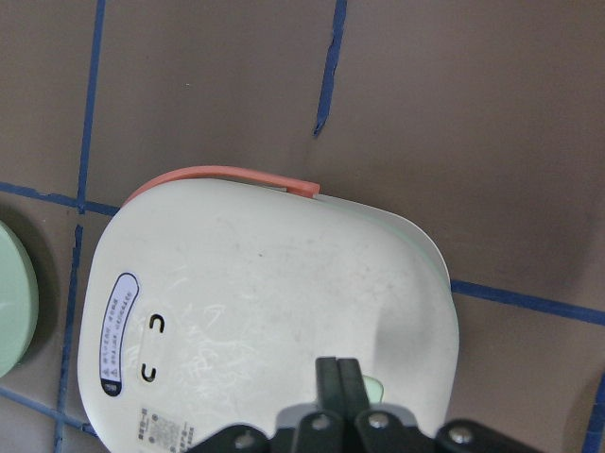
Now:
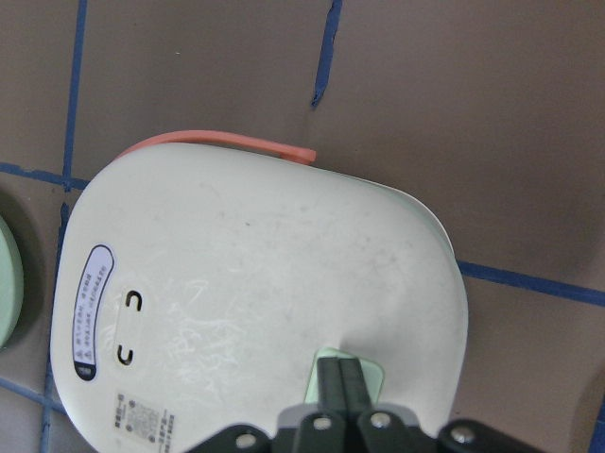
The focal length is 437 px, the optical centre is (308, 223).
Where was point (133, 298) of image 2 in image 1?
[156, 321]
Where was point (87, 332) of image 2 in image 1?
[113, 352]
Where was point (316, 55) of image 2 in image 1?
[318, 87]
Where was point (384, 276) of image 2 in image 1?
[382, 301]
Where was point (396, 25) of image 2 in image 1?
[392, 60]
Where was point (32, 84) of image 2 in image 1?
[48, 112]
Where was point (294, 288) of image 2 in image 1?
[302, 312]
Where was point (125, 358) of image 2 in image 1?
[148, 375]
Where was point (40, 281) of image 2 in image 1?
[54, 300]
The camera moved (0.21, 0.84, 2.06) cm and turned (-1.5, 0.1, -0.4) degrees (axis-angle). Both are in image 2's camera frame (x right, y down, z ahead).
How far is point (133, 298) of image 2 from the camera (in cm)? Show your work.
In image 1: (156, 321)
Lens distortion: small
With the camera's turn undone = (156, 321) rotated by (1.5, -0.1, 0.4) degrees = (155, 308)
Parallax in x = 155 - 133 = 22 px
Pixels from centre = 155 - 308 = -153 px
Depth = (focal length * move right - pixels from centre * move ahead) / parallax = (437 * 0.21 - (-153) * 2.06) / 22 = (91.77 - (-315.18)) / 22 = 406.95 / 22 = 18.5 cm
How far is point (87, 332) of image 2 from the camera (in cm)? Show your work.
In image 1: (113, 352)
Lens distortion: small
With the camera's turn undone = (113, 352) rotated by (1.5, -0.1, 0.4) degrees = (113, 338)
Parallax in x = 113 - 87 = 26 px
Pixels from centre = 113 - 308 = -195 px
Depth = (focal length * move right - pixels from centre * move ahead) / parallax = (437 * 0.21 - (-195) * 2.06) / 26 = (91.77 - (-401.7)) / 26 = 493.47 / 26 = 19.0 cm
